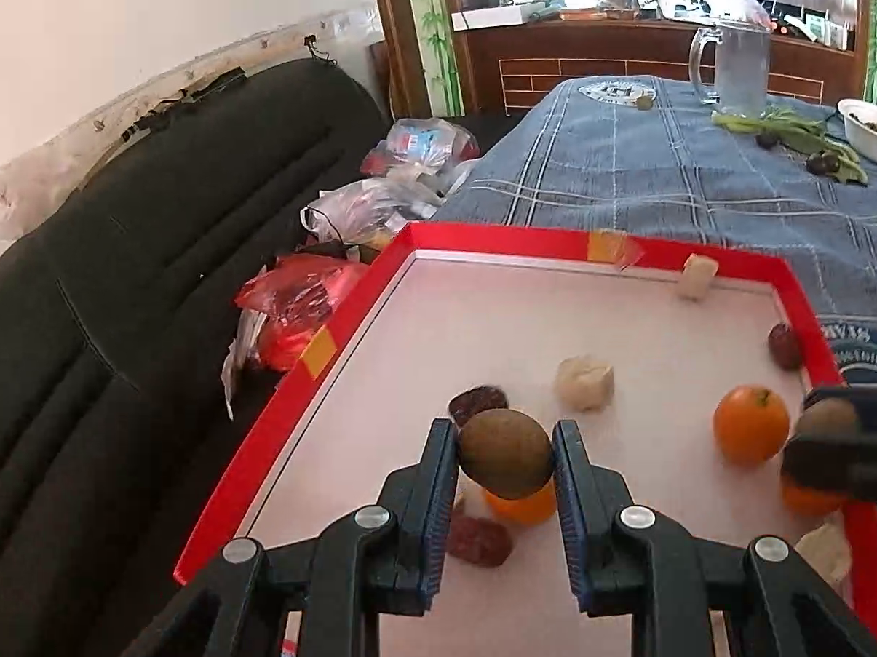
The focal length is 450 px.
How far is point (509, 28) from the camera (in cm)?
109.9
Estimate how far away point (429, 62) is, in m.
1.397
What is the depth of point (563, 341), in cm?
24.2
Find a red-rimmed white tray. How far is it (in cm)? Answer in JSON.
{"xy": [605, 245], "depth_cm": 27.6}
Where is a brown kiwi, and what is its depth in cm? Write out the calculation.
Pixel: (506, 454)
Endpoints: (502, 408), (510, 500)
Size in pixels = √((510 − 502)² + (500 − 408)²) = 92 px
Physical size ≈ 2.4 cm
Depth = focal length × physical size ÷ size in pixels = 450 × 2.4 ÷ 92 = 11.7 cm
